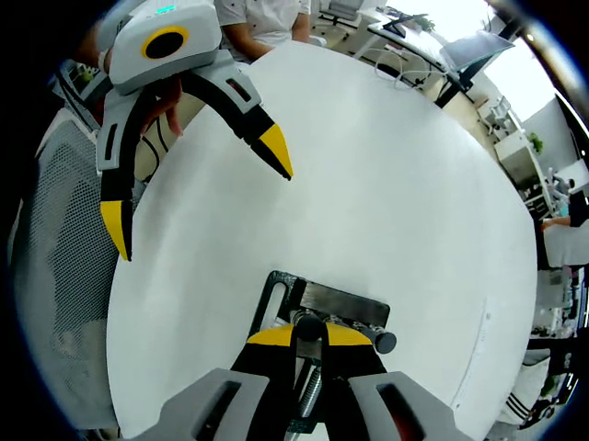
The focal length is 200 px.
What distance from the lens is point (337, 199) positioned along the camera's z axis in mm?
217

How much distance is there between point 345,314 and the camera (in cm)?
14.6

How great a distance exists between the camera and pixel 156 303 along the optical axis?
15.2cm

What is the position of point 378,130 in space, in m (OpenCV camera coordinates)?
(0.120, -0.163, 0.263)

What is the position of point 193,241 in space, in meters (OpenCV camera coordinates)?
(-0.112, 0.009, 0.177)

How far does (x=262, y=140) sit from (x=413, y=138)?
285mm

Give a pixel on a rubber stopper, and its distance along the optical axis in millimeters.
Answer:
(308, 325), 117 millimeters

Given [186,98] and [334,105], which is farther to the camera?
[186,98]

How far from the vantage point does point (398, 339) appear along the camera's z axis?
0.190m

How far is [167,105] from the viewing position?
109 millimetres

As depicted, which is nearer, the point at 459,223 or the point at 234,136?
the point at 234,136

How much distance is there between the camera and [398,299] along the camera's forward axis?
20.2 cm

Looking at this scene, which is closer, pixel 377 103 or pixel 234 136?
pixel 234 136

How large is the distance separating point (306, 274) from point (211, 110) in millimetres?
257

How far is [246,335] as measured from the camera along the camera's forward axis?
0.165m

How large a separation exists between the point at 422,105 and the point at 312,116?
32.2 cm

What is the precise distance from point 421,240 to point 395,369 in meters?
0.174

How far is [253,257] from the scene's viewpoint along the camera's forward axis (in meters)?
0.185
